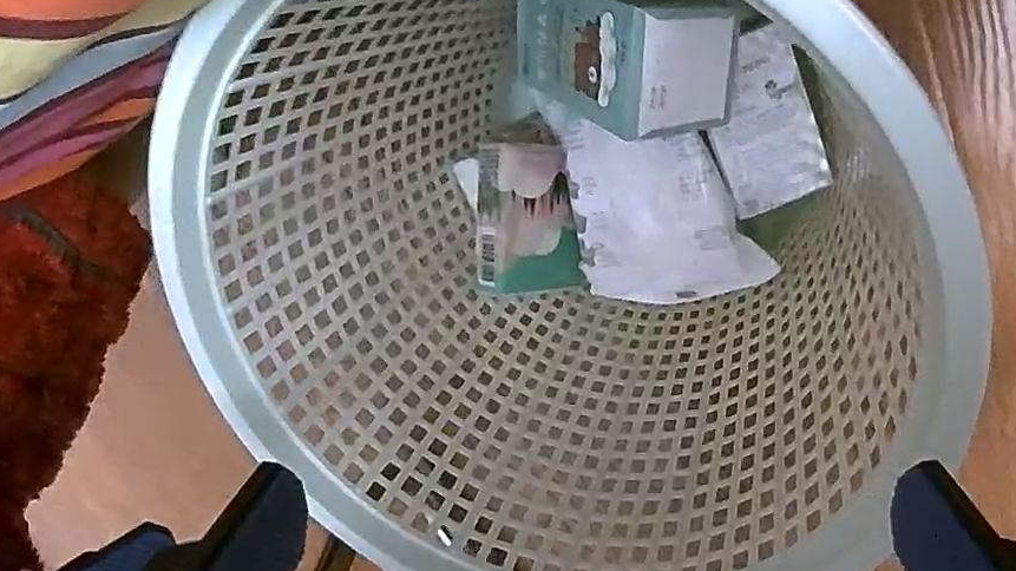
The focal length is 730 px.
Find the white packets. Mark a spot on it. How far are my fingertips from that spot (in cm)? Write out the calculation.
Where the fingertips would meet: pixel (608, 465), depth ≈ 12.9 cm
White packets: pixel (660, 224), depth ≈ 31.9 cm
Ahead = object depth - fingertip depth = 31.9 - 12.9 = 19.0 cm
Right of the fingertips ≈ 2.4 cm
Down from the fingertips ≈ -5.5 cm
Total distance = √(ahead² + right² + down²) = √(19.0² + 2.4² + (-5.5)²) = 19.9 cm
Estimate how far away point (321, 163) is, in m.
0.264
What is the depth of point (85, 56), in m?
0.138
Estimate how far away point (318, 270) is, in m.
0.273
